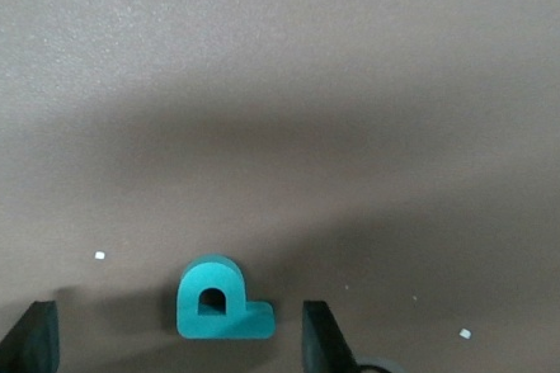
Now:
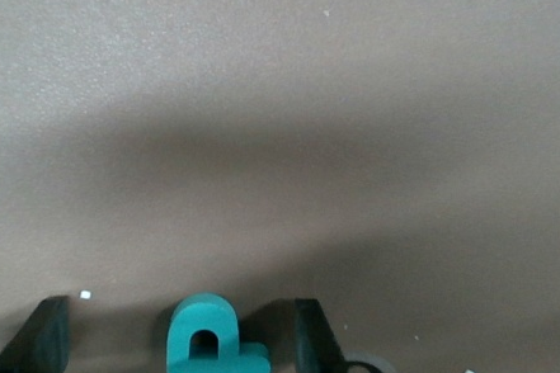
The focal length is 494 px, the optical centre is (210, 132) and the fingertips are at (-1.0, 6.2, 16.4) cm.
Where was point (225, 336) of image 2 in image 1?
[232, 294]
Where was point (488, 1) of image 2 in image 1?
out of view
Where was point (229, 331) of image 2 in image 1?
[235, 289]
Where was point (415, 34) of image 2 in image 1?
[417, 6]
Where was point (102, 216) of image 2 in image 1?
[111, 200]
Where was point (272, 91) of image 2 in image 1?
[278, 61]
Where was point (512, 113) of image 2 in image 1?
[511, 82]
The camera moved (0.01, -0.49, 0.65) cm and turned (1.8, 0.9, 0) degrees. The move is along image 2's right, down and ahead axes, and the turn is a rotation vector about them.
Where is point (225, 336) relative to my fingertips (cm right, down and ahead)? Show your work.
Match in image 1: (232, 294)
Lens distortion: small
With the camera's turn undone = (232, 294) rotated by (-1.8, -0.9, 0) degrees = (224, 311)
Disparity in y = 311 − 336 = -25 px
Pixels from centre = 311 − 132 = 179 px
Depth = (focal length × move down − pixels from centre × move ahead) / disparity = (494 × (-0.49) − 179 × 0.65) / (-25) = (-242.06 − 116.35) / (-25) = -358.41 / (-25) = 14.3 cm
Right of the camera = (x − centre x) × depth / focal length = (225 − 210) × 14.3 / 494 = 0.4 cm
Down from the camera = (y − centre y) × depth / focal length = (336 − 132) × 14.3 / 494 = 5.9 cm
From the fingertips = (right, down, depth) − fingertips = (0.4, 5.9, 14.3) − (-1.0, 6.2, 16.4) = (1.4, -0.3, -2.1) cm
Is that point where the fingertips would close? yes
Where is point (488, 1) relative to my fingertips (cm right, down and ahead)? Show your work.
Match in image 1: out of view, so can't triangulate
Depth by eye ≈ 15.0 cm
Right of the camera = (x − centre x) × depth / focal length = (488 − 210) × 15.0 / 494 = 8.4 cm
Down from the camera = (y − centre y) × depth / focal length = (1 − 132) × 15.0 / 494 = -4.0 cm
From the fingertips = (right, down, depth) − fingertips = (8.4, -4.0, 15.0) − (-1.0, 6.2, 16.4) = (9.4, -10.2, -1.4) cm
Is that point where the fingertips would close? no
